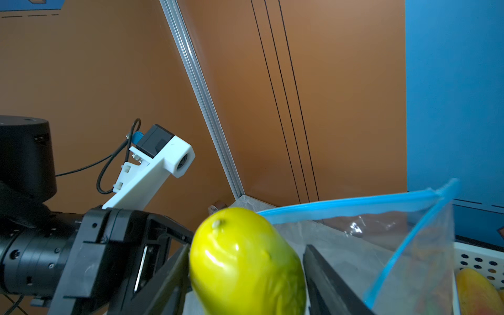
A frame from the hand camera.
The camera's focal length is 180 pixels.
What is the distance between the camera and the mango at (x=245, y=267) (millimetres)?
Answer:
roughly 73 mm
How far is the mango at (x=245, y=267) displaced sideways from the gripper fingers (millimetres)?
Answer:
left by 1 mm
